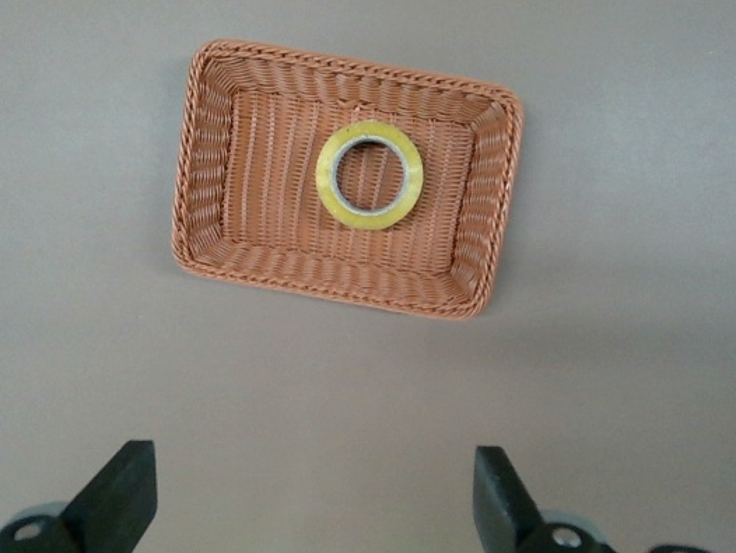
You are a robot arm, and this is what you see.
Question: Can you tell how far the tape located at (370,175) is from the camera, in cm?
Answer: About 61.6 centimetres

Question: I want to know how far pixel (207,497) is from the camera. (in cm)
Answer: About 68.1 centimetres

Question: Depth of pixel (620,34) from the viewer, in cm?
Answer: About 59.6 centimetres

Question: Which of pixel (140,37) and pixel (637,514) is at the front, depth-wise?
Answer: Pixel (140,37)

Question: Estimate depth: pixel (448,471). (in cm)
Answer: About 67.5 centimetres

